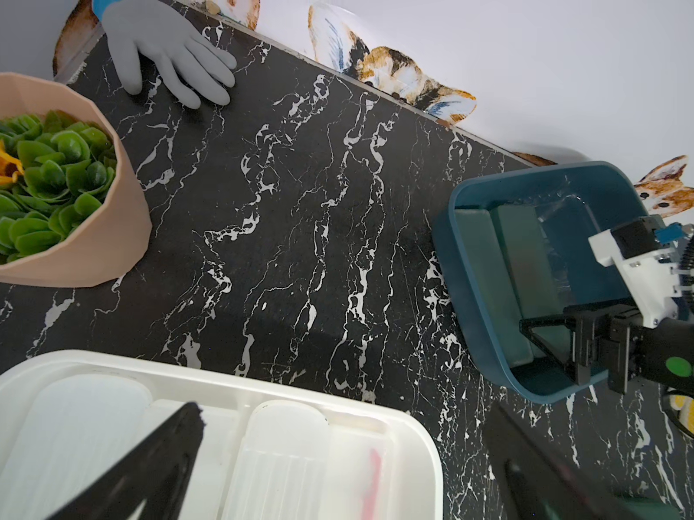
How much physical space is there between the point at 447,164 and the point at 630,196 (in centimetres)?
27.4

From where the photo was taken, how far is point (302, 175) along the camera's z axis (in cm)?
38.0

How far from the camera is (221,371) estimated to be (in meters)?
0.297

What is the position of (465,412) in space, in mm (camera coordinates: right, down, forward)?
(142, 171, 354)

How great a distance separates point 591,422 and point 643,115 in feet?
1.375

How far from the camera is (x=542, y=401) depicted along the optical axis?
0.303m

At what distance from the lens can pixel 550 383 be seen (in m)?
0.325

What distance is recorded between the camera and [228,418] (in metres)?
0.258

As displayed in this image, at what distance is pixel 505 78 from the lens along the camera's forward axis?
0.432 meters

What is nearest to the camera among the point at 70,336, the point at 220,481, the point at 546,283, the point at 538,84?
the point at 220,481

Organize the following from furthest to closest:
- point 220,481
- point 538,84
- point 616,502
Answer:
point 538,84 > point 220,481 > point 616,502

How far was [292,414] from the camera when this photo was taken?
0.252 metres

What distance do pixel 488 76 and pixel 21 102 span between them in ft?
1.742

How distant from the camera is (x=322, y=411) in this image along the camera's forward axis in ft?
0.840

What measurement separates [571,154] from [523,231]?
21.9 centimetres

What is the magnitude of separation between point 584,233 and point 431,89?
32.6 cm

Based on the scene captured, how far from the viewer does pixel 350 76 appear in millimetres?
468

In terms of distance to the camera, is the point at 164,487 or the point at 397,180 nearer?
the point at 164,487

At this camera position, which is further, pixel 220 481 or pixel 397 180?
pixel 397 180

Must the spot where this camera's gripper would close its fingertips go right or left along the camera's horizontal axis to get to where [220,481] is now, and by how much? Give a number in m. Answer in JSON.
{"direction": "left", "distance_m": 0.104}

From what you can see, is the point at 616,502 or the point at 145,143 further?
the point at 145,143

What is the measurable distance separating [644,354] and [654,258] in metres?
0.079

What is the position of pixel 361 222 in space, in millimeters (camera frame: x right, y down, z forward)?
(18, -46, 385)

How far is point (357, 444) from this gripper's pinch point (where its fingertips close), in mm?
231

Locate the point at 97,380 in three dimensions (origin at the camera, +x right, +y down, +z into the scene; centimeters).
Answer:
(-18.9, 8.5, 22.2)

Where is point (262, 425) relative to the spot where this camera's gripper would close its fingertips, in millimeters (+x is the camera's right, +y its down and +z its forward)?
(-71, 82, 152)

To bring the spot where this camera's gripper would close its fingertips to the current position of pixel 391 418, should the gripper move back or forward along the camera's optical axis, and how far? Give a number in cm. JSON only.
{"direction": "forward", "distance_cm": 16.5}
